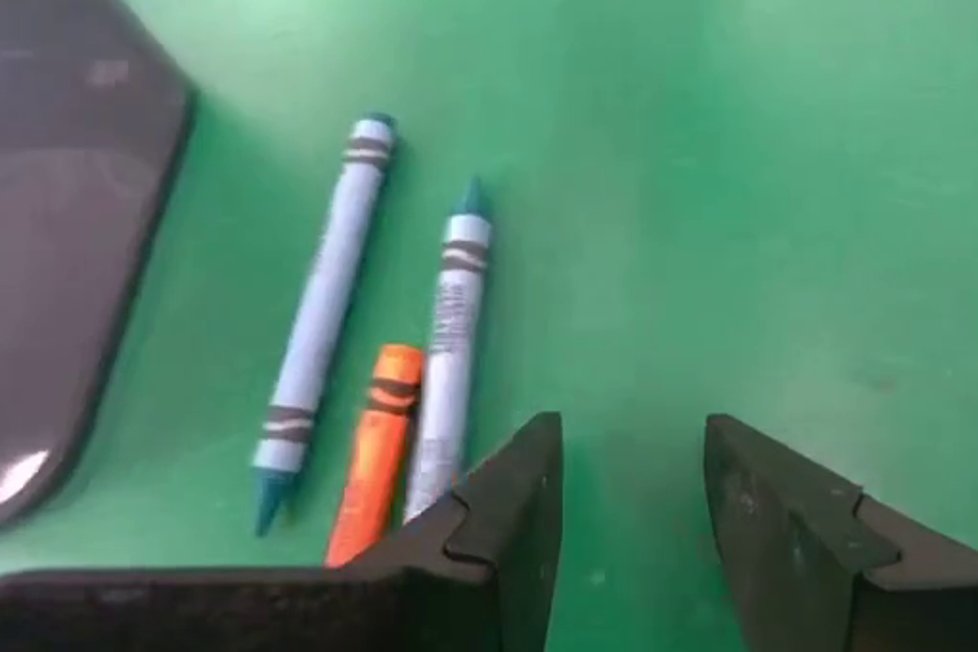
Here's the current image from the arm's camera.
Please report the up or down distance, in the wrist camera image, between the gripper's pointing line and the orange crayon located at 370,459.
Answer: 0.6 centimeters down
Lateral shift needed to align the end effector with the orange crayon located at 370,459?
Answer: 4.9 centimeters to the left
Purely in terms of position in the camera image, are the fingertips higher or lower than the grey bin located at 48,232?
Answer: lower
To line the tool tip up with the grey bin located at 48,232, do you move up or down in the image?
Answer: up
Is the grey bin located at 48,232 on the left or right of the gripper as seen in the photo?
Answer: left
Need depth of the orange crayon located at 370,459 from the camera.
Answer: 11.4 centimeters
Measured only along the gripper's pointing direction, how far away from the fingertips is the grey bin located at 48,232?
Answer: 2.3 centimeters
